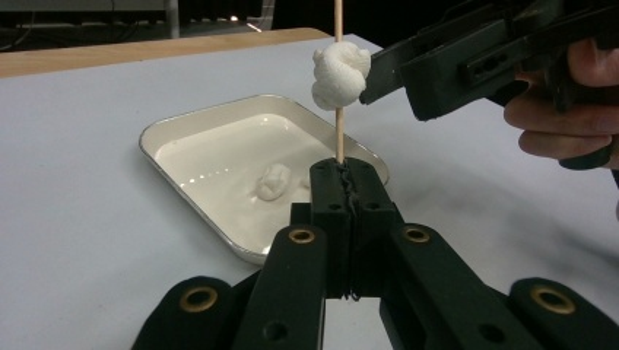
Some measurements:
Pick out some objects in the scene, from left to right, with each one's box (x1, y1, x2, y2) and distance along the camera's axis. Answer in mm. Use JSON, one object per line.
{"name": "white metal tray", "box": [140, 95, 388, 264], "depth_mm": 251}
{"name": "white lump", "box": [255, 163, 291, 201], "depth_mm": 223}

